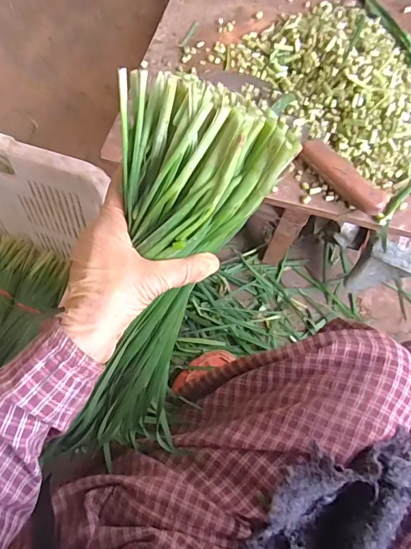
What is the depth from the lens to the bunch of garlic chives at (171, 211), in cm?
36.7
